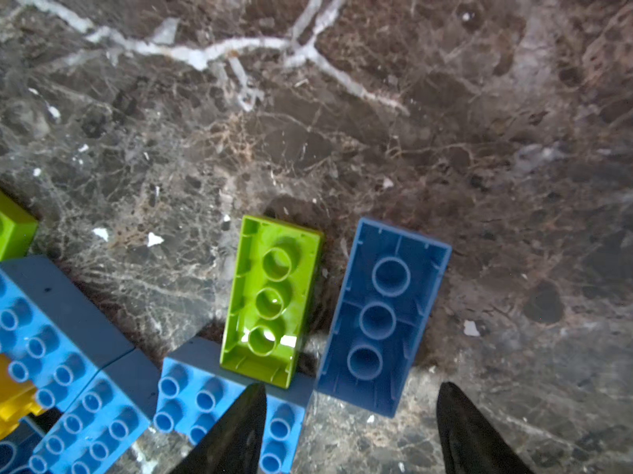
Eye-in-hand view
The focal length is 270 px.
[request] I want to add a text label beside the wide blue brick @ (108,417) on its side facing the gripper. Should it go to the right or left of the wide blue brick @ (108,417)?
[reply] Right.
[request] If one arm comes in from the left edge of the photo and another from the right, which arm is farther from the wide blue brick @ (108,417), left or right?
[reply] Right.
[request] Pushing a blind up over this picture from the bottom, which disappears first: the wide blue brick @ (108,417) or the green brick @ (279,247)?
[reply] The wide blue brick.
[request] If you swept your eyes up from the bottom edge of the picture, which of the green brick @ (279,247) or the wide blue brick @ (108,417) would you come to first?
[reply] The wide blue brick.
